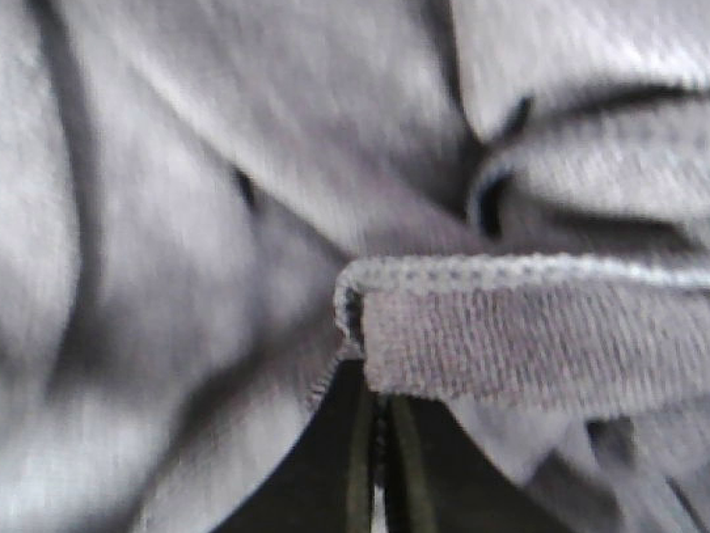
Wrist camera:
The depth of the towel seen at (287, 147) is 11.2 cm.
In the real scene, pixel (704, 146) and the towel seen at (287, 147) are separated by 6.4 cm, point to point.
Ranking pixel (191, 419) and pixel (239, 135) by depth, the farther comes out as pixel (191, 419).
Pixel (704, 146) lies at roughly 8.7 cm from the camera.
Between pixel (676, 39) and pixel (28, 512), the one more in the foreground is pixel (676, 39).
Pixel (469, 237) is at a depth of 12.0 cm.
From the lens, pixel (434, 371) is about 10.3 cm away.
